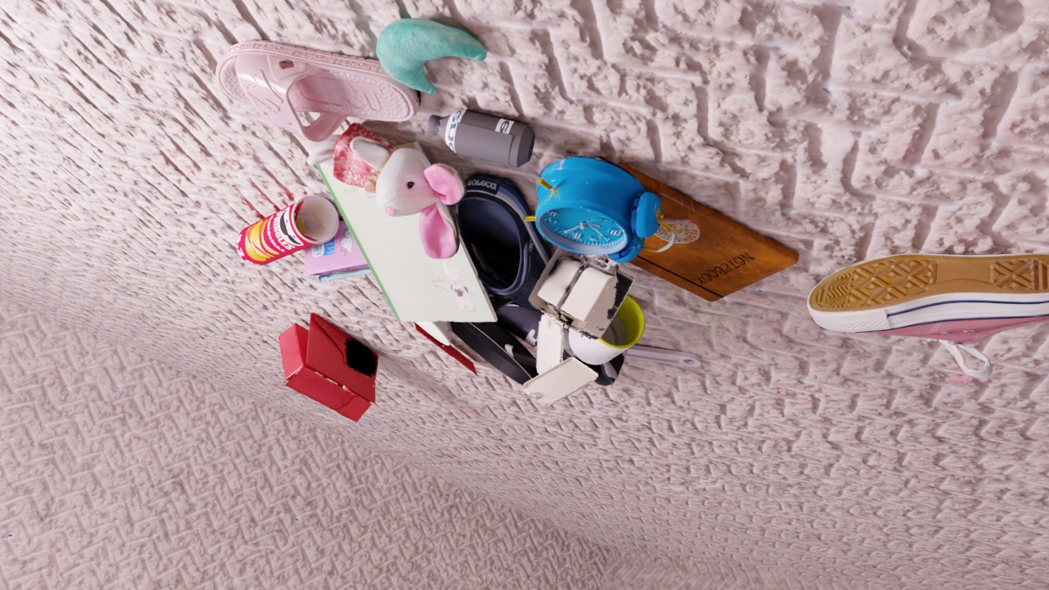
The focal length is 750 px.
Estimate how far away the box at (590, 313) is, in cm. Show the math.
Opposite edges: (594, 257), (541, 404)
Actual size across the view ≈ 19.0 cm
Size in pixels = √((594 - 541)² + (404 - 257)²) = 156 px
Depth = focal length × actual size / size in pixels = 750 × 19.0 / 156 = 91.3 cm
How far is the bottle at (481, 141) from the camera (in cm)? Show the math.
Opposite edges: (427, 123), (533, 147)
Actual size across the view ≈ 11.2 cm
Size in pixels = √((533 - 427)² + (147 - 123)²) = 109 px
Depth = focal length × actual size / size in pixels = 750 × 11.2 / 109 = 77.1 cm
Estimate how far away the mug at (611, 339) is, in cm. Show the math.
Opposite edges: (572, 354), (643, 311)
Actual size across the view ≈ 12.0 cm
Size in pixels = √((643 - 572)² + (354 - 311)²) = 83 px
Depth = focal length × actual size / size in pixels = 750 × 12.0 / 83 = 108.4 cm
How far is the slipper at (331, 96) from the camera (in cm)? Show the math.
Opposite edges: (216, 74), (417, 111)
Actual size across the view ≈ 21.5 cm
Size in pixels = √((417 - 216)² + (111 - 74)²) = 204 px
Depth = focal length × actual size / size in pixels = 750 × 21.5 / 204 = 79.0 cm
